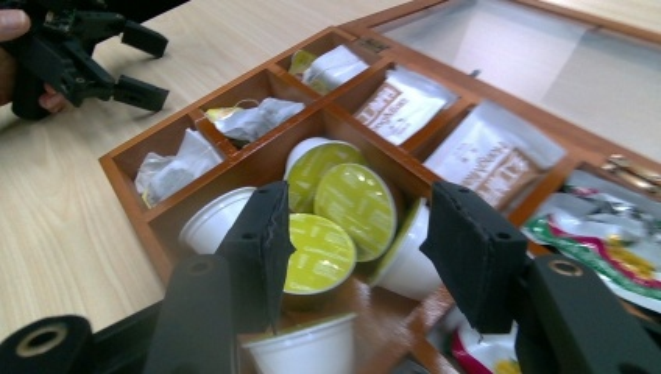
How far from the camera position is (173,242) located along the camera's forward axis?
0.616ft

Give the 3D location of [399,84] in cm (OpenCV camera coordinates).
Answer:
(4.7, -6.8, 22.6)

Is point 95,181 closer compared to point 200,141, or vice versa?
point 200,141

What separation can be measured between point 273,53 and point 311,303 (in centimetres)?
28.0

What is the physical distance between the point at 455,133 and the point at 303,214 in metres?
0.097

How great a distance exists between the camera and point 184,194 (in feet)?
0.602

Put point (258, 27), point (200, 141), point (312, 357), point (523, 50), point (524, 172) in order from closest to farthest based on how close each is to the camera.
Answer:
point (312, 357) < point (524, 172) < point (200, 141) < point (523, 50) < point (258, 27)

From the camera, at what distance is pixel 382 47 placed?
0.807 feet

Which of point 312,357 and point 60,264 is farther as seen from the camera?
point 60,264

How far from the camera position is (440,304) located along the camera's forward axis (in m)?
0.133

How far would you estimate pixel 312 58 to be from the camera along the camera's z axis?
0.836 feet

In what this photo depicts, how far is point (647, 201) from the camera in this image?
0.492 ft

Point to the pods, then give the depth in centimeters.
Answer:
[354, 200], 17.8 centimeters

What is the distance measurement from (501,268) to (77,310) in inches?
9.54

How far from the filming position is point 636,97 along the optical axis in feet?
0.795

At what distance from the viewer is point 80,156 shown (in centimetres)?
29.0

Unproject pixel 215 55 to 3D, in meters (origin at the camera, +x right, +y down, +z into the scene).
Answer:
(-0.123, -0.142, 0.365)

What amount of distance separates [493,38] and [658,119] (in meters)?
0.141
